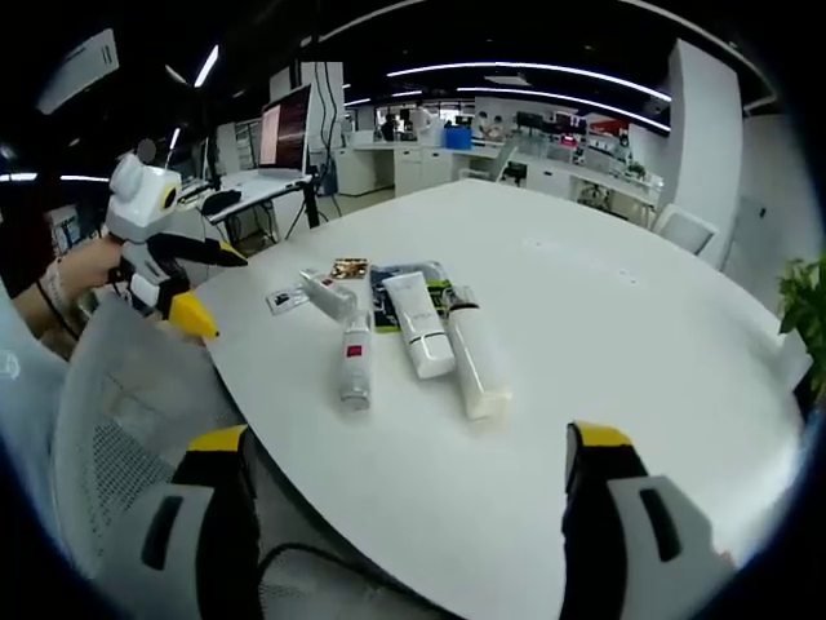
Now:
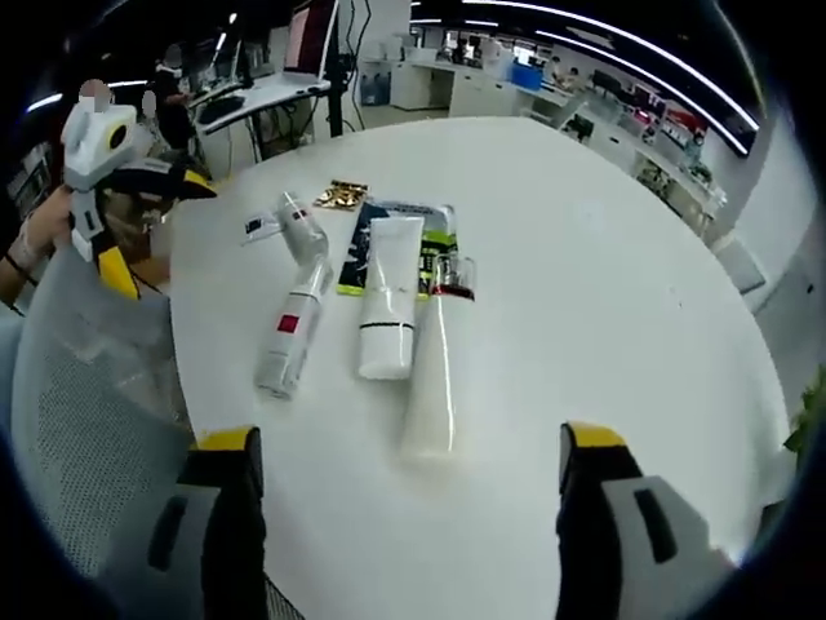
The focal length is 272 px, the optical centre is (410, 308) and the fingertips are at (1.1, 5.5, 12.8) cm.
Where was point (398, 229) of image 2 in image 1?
[407, 282]
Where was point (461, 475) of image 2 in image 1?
[515, 422]
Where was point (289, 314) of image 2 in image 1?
[353, 345]
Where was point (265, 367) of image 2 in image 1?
[346, 382]
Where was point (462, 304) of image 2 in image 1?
[473, 312]
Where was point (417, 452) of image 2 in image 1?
[479, 413]
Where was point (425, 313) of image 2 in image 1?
[449, 327]
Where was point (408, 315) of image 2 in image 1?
[440, 329]
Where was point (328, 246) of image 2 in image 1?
[356, 302]
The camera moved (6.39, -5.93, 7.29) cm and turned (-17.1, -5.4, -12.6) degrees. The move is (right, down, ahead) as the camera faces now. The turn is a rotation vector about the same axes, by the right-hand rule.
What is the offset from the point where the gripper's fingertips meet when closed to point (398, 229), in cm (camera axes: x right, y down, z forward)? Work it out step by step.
In image 1: (407, 282)
Lens distortion: small
Corrected for the turn = (407, 282) rotated by (17.1, 5.4, 12.6) degrees = (449, 198)
Parallax in x = 449 - 398 = 51 px
Pixels from centre = 449 - 410 = 39 px
Depth = (focal length * move right - pixels from centre * move ahead) / parallax = (272 * 6.39 - 39 * 7.29) / 51 = (1738.08 - 284.31) / 51 = 1453.77 / 51 = 28.5 cm
Right of the camera: about -1.3 cm
Down from the camera: about -8.6 cm
Offset = (right, down, depth) - fingertips = (-1.3, -8.6, 28.5) - (1.1, 5.5, 12.8) = (-2.4, -14.1, 15.7) cm
Between the fingers? no
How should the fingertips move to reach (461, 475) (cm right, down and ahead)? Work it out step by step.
In image 1: (515, 422)
Lens distortion: large, but it has little effect on this depth
Corrected for the turn = (515, 422) rotated by (17.1, 5.4, 12.6) degrees = (517, 359)
Parallax in y = 359 - 475 = -116 px
Pixels from centre = 359 - 308 = 51 px
Depth = (focal length * move down - pixels from centre * move ahead) / parallax = (272 * (-5.93) - 51 * 7.29) / (-116) = (-1612.96 - 371.79) / (-116) = -1984.75 / (-116) = 17.1 cm
Right of the camera: about 3.8 cm
Down from the camera: about 12.4 cm
Offset = (right, down, depth) - fingertips = (3.8, 12.4, 17.1) - (1.1, 5.5, 12.8) = (2.7, 6.9, 4.3) cm
Between the fingers? no
